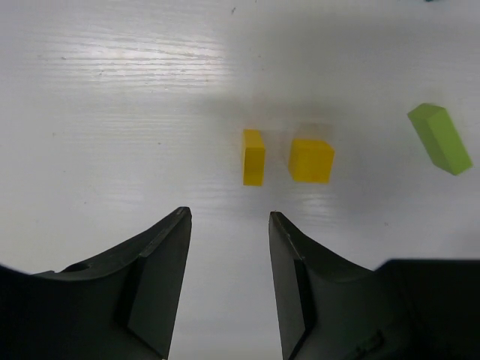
Query: If this photo were flipped top to bottom, would the lime-green bar appear to the right or left of the yellow cube at (311, 160)? Return JSON.
Result: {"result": "right"}
Query: With the camera turned upside down around its lens axis, which side of the lime-green bar would the yellow cube at (311, 160) be on, right or left? Return JSON.
Result: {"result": "right"}
